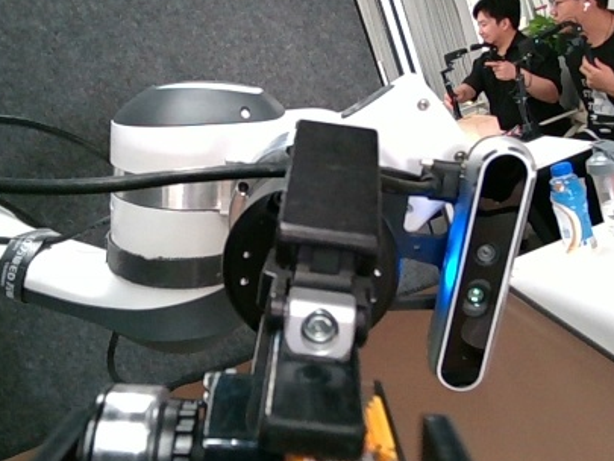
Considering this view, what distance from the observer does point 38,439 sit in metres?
1.299

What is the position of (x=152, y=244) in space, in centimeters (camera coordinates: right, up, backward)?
(-8.9, -0.8, -33.9)

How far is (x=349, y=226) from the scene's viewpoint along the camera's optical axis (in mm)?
165

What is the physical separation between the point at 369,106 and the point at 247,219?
0.085 meters

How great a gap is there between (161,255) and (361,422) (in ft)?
0.760

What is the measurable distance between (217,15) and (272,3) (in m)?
0.119

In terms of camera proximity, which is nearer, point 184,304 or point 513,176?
point 513,176

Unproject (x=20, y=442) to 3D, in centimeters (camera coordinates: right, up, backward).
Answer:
(-63.3, -46.7, -129.5)

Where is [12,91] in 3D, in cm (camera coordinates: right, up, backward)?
(-59.4, 28.0, -116.9)

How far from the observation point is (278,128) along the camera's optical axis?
308mm

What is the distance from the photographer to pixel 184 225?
1.085 feet

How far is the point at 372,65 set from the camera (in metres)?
1.282

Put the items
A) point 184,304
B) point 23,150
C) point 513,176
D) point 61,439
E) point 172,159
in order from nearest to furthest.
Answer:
point 61,439 < point 513,176 < point 172,159 < point 184,304 < point 23,150

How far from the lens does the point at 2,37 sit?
114.7cm

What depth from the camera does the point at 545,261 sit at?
4.134 ft

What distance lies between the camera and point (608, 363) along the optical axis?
87.8cm

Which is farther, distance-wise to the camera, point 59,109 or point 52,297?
point 59,109

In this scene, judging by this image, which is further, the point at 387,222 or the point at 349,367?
the point at 387,222

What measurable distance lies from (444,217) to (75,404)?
1.245m

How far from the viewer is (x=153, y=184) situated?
271 mm

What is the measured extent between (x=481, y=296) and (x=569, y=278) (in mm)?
1010

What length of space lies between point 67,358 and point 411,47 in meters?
0.991

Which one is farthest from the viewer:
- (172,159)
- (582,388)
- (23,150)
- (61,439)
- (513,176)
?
(23,150)
